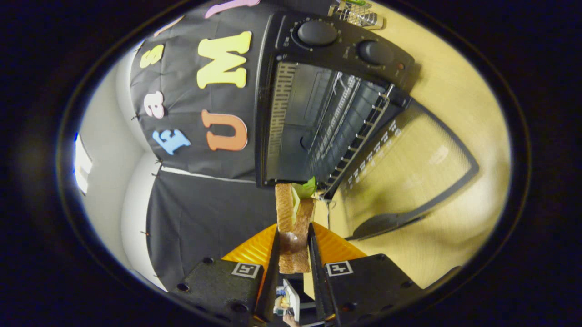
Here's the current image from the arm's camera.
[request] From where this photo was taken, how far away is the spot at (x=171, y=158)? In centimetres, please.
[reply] 100 centimetres
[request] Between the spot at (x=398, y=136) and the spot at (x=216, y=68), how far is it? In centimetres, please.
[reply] 76 centimetres
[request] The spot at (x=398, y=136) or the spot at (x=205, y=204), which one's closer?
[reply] The spot at (x=398, y=136)
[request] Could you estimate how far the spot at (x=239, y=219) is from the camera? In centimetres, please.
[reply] 92 centimetres
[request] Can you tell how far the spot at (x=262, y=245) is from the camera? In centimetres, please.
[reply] 10 centimetres
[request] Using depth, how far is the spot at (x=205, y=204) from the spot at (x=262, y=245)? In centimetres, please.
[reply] 109 centimetres
